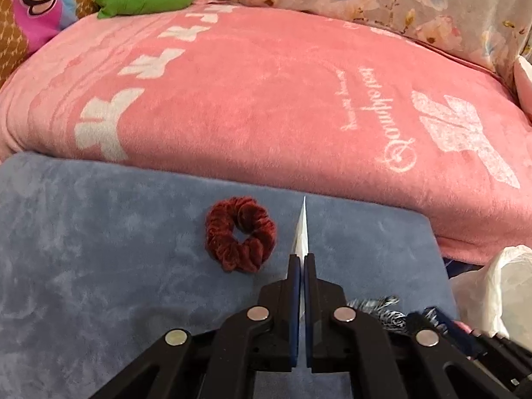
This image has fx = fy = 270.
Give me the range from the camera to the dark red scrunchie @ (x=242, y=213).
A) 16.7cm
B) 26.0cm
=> B
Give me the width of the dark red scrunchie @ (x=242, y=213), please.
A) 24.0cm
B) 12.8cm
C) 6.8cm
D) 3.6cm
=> C
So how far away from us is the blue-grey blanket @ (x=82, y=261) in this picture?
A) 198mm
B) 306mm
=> A
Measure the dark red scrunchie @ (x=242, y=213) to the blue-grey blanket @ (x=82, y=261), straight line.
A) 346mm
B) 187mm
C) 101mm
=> B
